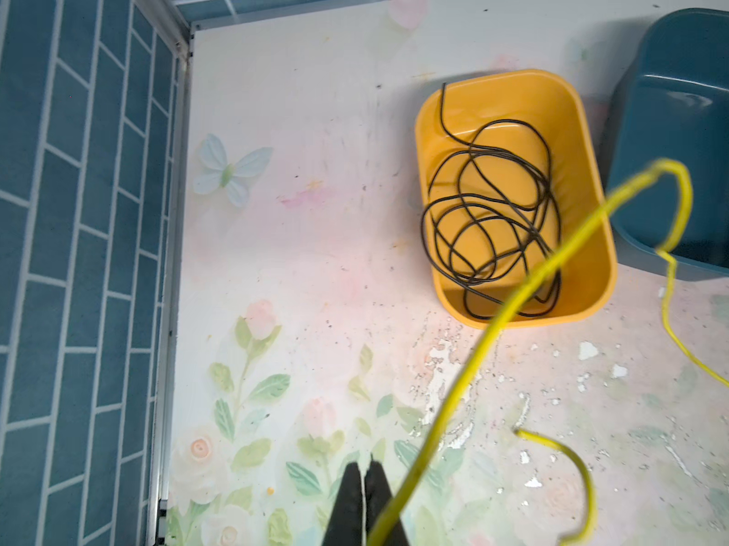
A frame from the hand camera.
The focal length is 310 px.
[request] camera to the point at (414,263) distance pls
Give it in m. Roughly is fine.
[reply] ~0.37 m
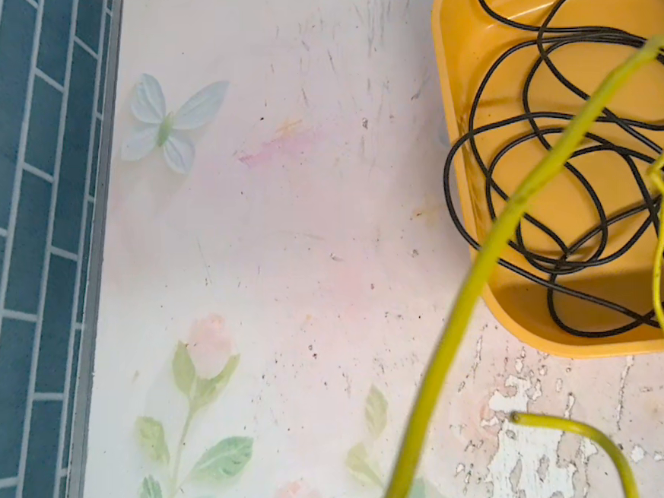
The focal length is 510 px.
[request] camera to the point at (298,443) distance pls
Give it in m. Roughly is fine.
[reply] ~0.36 m
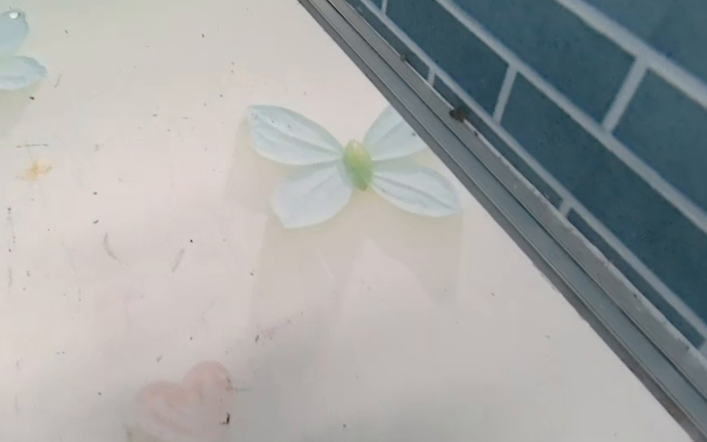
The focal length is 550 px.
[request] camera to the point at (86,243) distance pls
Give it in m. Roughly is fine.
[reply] ~0.23 m
